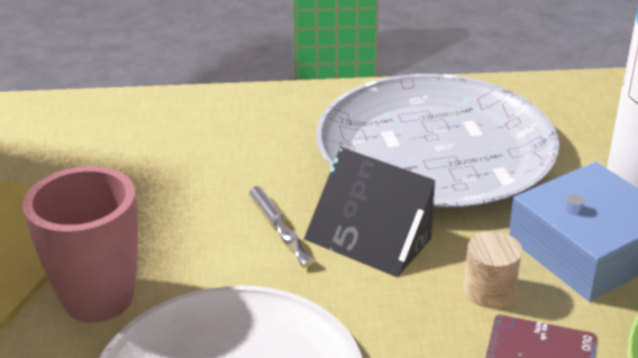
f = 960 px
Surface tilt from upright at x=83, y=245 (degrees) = 2
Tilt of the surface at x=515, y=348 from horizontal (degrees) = 0
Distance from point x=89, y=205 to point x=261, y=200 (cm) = 11
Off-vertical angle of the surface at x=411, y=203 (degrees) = 43
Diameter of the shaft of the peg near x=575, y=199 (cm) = 1
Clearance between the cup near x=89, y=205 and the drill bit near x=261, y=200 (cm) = 9
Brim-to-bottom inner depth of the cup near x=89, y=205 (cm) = 7
